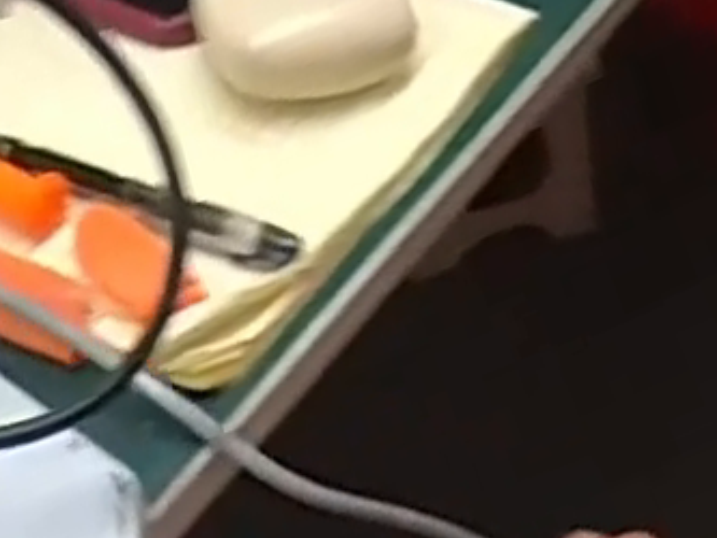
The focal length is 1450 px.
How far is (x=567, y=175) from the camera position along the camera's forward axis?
1.27 meters

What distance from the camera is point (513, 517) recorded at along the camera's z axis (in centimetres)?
125.7

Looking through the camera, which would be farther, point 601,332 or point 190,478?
point 601,332

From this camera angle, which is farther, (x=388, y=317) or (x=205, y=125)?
(x=388, y=317)

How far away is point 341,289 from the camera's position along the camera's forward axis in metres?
0.41

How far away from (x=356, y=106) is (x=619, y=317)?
0.80 m

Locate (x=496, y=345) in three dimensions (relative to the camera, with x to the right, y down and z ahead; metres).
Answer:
(0.120, 0.067, 1.288)

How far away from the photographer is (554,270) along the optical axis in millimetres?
1268

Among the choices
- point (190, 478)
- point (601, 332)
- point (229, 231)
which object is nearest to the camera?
point (190, 478)

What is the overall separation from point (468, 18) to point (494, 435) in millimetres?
839

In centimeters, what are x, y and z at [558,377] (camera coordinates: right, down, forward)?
(16.9, 9.2, 125.3)

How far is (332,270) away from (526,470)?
2.875ft

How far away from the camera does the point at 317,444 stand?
1.33m

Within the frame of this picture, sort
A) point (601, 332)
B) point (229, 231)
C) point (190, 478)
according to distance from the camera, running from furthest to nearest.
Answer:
point (601, 332) > point (229, 231) > point (190, 478)

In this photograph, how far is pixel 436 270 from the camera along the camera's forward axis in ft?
4.38

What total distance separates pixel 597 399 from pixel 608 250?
0.404 ft

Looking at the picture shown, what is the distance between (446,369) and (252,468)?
0.94m

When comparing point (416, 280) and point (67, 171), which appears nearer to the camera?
point (67, 171)

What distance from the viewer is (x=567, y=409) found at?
4.082 feet

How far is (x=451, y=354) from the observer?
1.31 meters

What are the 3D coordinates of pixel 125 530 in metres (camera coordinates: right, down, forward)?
(-0.056, 0.063, 0.347)

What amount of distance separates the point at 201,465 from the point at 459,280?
0.96 m

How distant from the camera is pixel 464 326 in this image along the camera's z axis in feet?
4.30
